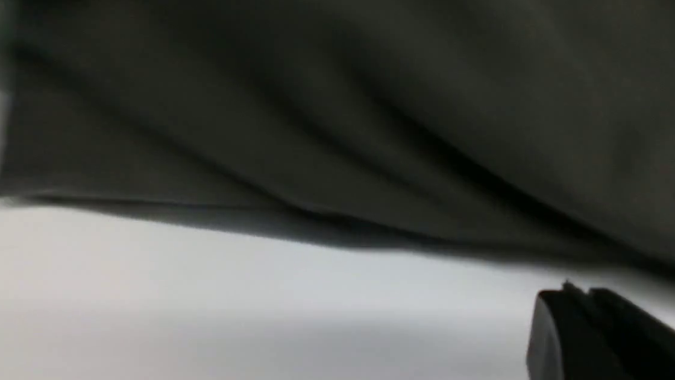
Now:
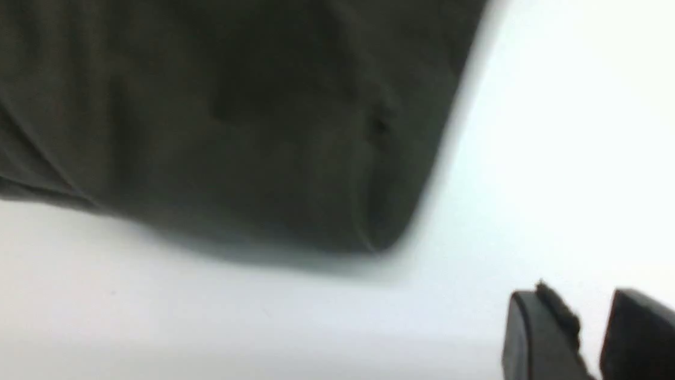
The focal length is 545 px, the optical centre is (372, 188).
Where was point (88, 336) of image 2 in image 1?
[5, 298]
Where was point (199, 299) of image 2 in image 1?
[133, 258]
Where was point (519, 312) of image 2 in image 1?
on the gripper
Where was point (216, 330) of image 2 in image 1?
[153, 292]
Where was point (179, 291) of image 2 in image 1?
[111, 248]
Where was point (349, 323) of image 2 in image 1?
[305, 286]
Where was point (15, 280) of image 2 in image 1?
out of view
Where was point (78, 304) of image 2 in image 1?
out of view
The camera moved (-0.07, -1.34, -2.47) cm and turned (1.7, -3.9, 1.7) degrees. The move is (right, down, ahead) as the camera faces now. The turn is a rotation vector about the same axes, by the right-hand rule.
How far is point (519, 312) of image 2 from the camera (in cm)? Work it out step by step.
Same point in image 1: it moves with the camera, so can't triangulate
Depth by eye ≈ 10.1 cm
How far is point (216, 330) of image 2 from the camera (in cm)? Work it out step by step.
Same point in image 1: (153, 292)
Lens distortion: small
Without the rotation = (153, 292) rotated by (-1.7, 3.9, -1.7) degrees = (197, 312)
Disparity in x = 197 − 216 = -19 px
Pixels from centre = 197 − 372 = -175 px
Depth = (focal length × move right − pixels from centre × move ahead) / disparity = (545 × (-0.07) − (-175) × (-2.47)) / (-19) = (-38.15 − 432.25) / (-19) = -470.4 / (-19) = 24.8 cm
